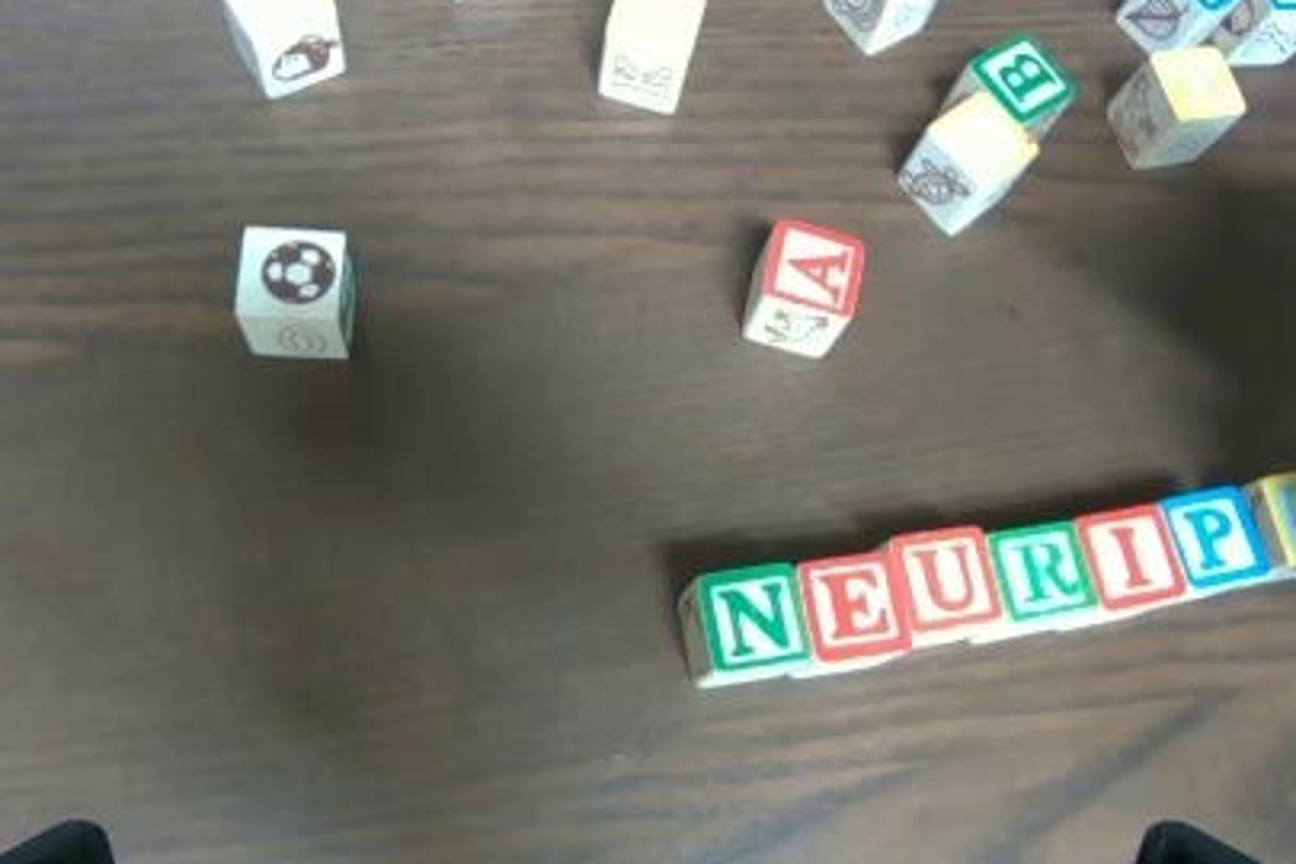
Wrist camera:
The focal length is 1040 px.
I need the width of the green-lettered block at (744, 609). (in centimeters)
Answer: 3.3 cm wide.
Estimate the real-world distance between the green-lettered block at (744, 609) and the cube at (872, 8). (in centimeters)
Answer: They're about 23.6 cm apart.
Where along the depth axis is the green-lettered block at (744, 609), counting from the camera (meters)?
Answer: It's 0.297 m away.
